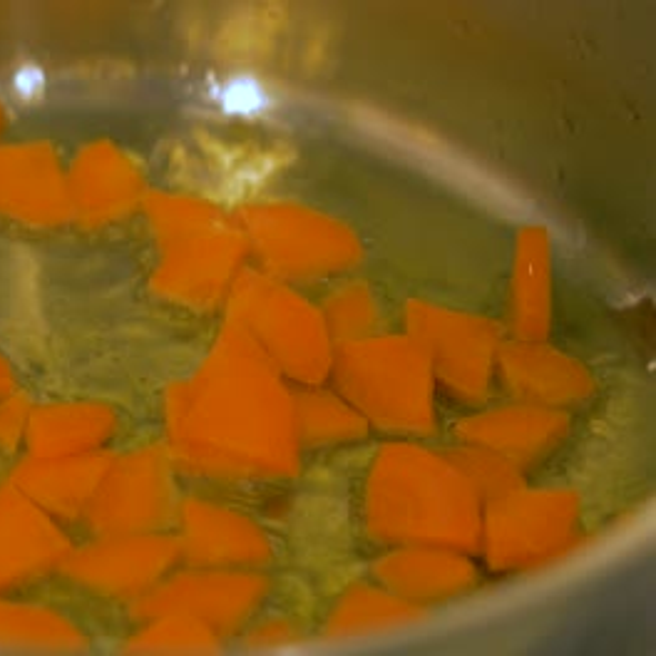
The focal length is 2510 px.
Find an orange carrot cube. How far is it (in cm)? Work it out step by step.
Pixel: (299, 242)
Edges: (237, 219), (361, 259)
Apparent size = √((361 − 237)² + (259 − 219)²) = 130 px
True size ≈ 2.2 cm
Distance = focal length × true size / apparent size = 2510 × 2.2 / 130 = 42.5 cm
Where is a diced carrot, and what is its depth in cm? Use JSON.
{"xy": [8, 627], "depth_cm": 34.7}
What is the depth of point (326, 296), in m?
0.414
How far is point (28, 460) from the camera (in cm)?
38.2
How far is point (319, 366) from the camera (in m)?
0.396
